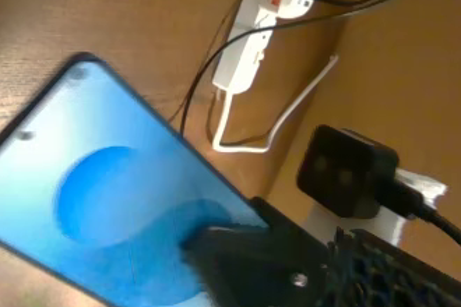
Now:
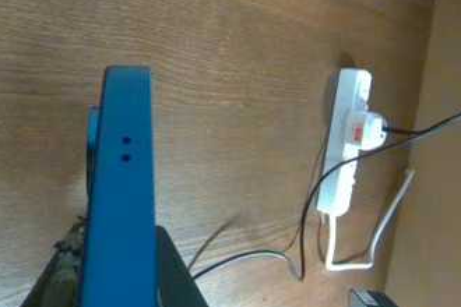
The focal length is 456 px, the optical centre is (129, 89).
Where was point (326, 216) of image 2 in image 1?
[222, 93]
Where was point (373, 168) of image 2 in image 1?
[289, 46]
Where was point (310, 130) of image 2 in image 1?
out of view
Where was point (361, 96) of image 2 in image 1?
out of view
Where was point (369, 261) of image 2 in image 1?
[265, 146]
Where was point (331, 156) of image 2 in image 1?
[241, 22]
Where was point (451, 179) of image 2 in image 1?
[373, 71]
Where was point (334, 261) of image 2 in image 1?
[223, 143]
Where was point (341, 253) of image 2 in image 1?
[234, 135]
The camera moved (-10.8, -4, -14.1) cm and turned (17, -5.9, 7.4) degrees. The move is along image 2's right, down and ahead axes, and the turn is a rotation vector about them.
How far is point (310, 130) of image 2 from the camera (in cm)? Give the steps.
In image 1: out of view, so can't triangulate
Depth by eye ~ 59.8 cm
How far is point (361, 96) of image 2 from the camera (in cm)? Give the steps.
In image 1: out of view, so can't triangulate
Depth by eye ~ 63.5 cm
